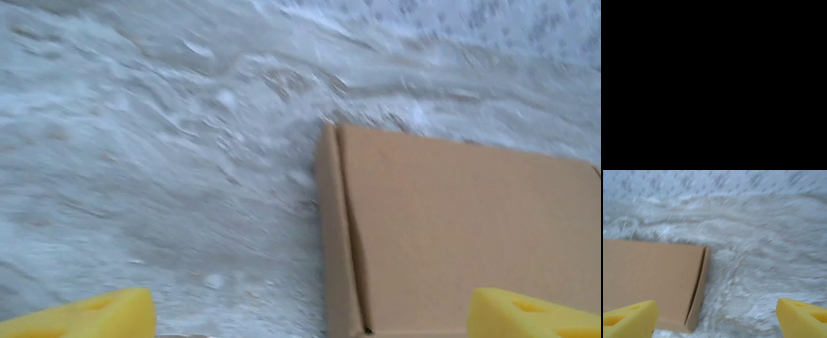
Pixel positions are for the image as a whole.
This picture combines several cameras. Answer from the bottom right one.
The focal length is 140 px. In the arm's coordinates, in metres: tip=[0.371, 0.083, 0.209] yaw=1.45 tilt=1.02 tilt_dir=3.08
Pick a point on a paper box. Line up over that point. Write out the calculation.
Paper box: at (648, 286)
Where the gripper would land: (729, 329)
Gap right in the picture ≈ -0.143 m
Gap up in the picture ≈ 0.071 m
Picture right, in the arm's axes = (cos(yaw), sin(yaw)) = (cos(1.45), sin(1.45)) = (0.121, 0.993)
Picture up, in the arm's axes = (-sin(yaw), cos(yaw)) = (-0.993, 0.121)
Move = gap right · picture right + gap up · picture up = -0.143 · (0.121, 0.993) + 0.071 · (-0.993, 0.121) = (-0.088, -0.133) m
New position = tip + move = (0.371, 0.083) + (-0.088, -0.133) = (0.283, -0.050) m
Distance to move = √((-0.088)² + (-0.133)²) = 0.159 m
Lined up already (within 0.02 m)? 0.159 ≥ 0.02, so no
